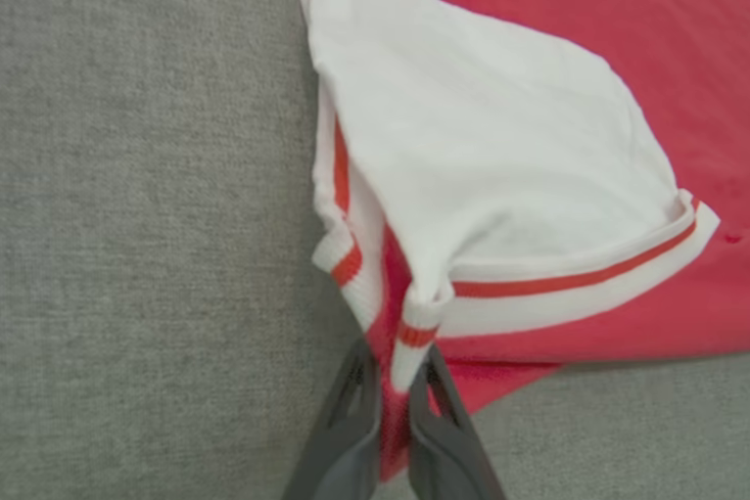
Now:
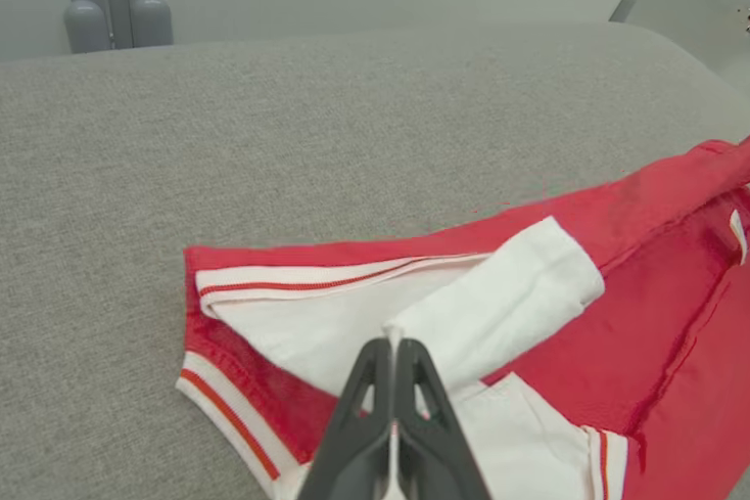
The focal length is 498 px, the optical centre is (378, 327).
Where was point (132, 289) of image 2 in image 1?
out of view
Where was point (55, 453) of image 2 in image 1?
out of view
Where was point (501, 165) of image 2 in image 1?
out of view
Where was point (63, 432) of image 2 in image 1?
out of view
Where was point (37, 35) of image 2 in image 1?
out of view
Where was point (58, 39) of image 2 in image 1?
out of view
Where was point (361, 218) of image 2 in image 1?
out of view
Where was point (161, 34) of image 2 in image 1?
out of view
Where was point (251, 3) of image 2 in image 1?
out of view
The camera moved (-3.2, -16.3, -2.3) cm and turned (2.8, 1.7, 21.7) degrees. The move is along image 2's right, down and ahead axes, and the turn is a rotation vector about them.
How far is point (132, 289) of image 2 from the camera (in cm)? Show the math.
Match in image 1: out of view, so can't triangulate
Depth by eye ≈ 20.8 cm
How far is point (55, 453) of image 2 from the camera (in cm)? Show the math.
Match in image 1: out of view, so can't triangulate
Depth by eye ≈ 17.0 cm
